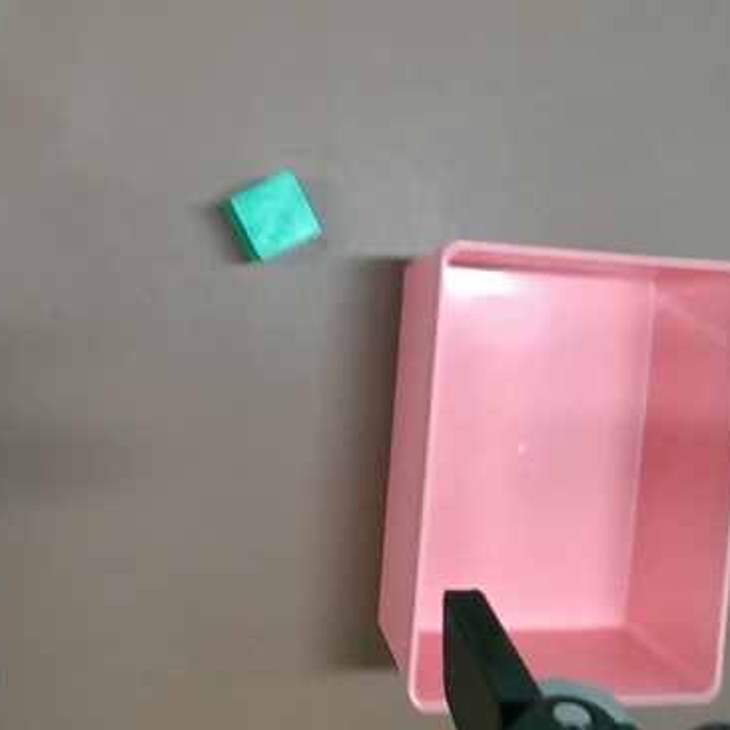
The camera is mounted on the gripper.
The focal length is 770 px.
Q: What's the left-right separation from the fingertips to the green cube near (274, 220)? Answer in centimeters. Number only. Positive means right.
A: 1.9
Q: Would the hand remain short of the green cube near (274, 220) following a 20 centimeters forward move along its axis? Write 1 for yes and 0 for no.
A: 1
